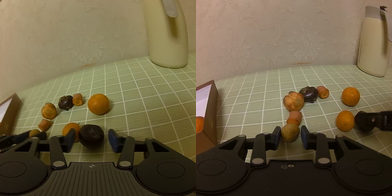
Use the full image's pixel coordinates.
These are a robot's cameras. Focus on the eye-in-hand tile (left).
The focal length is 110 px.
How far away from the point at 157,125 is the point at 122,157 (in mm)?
121

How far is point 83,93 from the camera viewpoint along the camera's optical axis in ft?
0.929

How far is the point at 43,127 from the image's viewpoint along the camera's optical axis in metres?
0.208

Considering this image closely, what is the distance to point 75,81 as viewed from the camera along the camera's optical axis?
13.63 inches

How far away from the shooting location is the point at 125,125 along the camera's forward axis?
176 millimetres

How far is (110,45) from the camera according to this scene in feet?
1.204

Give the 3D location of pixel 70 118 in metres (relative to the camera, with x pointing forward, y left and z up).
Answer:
(0.226, 0.057, -0.042)

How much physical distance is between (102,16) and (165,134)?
0.369 metres

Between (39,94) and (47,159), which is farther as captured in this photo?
(39,94)

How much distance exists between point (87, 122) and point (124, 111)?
0.071 meters

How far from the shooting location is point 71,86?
0.334 m

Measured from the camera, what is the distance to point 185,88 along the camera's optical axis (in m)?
0.193

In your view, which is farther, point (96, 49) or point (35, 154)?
point (96, 49)

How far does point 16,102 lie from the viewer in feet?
1.123

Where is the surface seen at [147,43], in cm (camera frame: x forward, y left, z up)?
(34.6, -17.9, 19.7)

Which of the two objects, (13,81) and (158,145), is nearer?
(158,145)

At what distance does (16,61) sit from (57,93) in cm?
30.1
